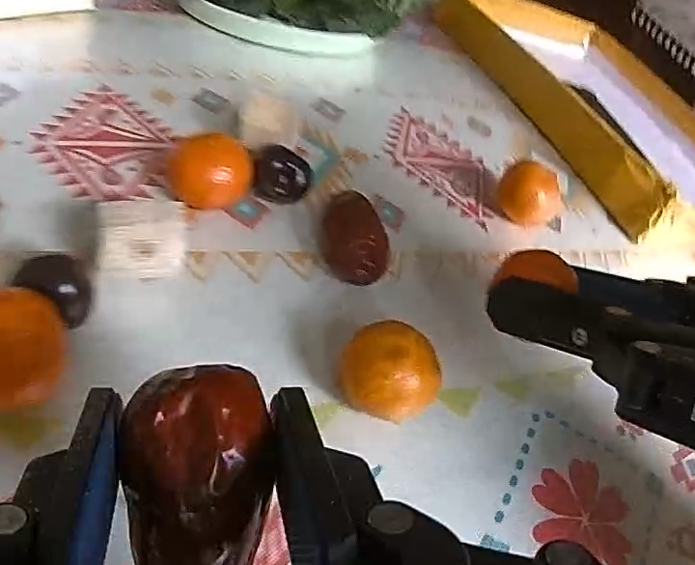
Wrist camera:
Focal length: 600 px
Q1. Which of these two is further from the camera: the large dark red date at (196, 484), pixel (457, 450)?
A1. pixel (457, 450)

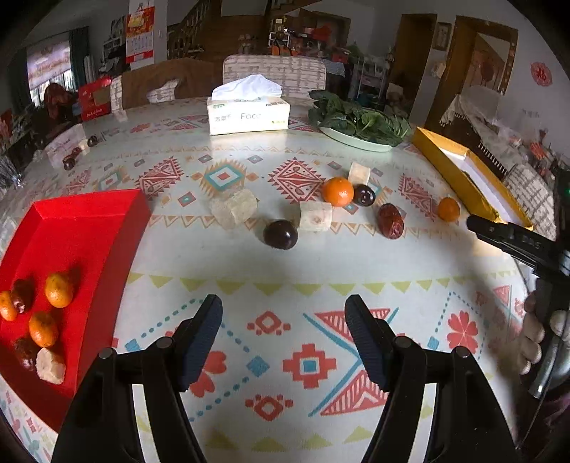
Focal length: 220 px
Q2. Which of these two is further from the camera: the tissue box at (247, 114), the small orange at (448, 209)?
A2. the tissue box

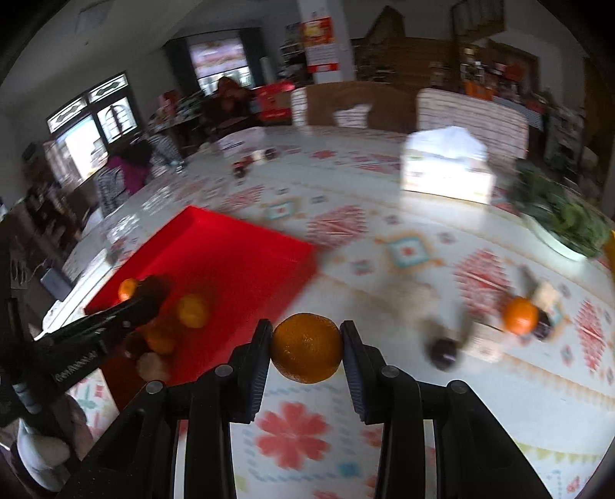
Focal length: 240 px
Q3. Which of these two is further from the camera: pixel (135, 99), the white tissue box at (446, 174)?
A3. pixel (135, 99)

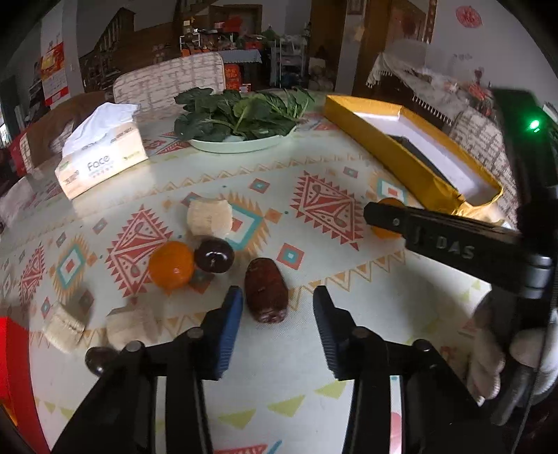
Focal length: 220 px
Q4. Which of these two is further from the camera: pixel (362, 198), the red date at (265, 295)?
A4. pixel (362, 198)

